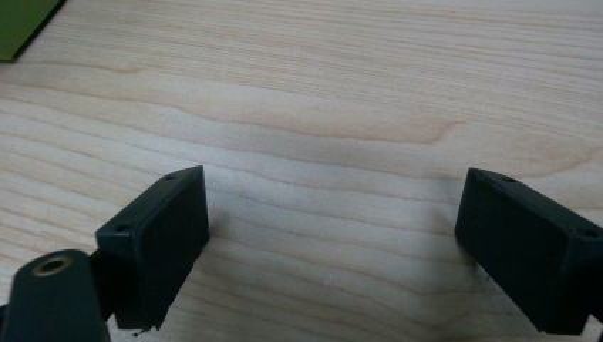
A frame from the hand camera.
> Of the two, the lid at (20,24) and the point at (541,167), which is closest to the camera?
point at (541,167)
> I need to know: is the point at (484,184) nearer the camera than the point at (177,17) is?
Yes.
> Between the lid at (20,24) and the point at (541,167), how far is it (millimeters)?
221
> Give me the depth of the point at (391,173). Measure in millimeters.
110
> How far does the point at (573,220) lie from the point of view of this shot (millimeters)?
61
